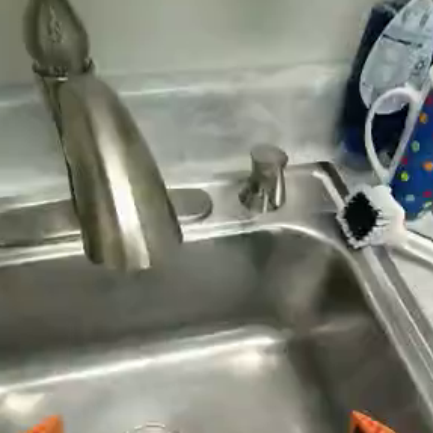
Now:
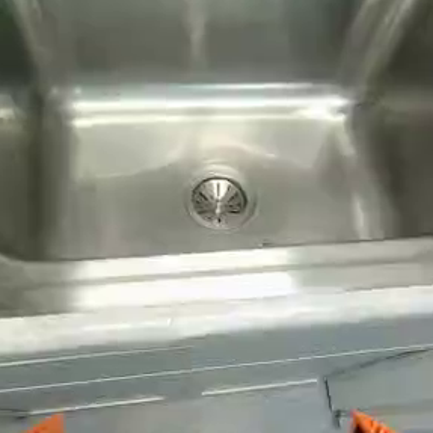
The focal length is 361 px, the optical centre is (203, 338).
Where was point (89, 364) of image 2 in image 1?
out of view
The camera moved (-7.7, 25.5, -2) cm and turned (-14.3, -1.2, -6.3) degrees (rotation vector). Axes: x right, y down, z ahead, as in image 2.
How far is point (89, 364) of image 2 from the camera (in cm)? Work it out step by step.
In image 1: out of view, so can't triangulate
Depth by eye ≈ 32.2 cm
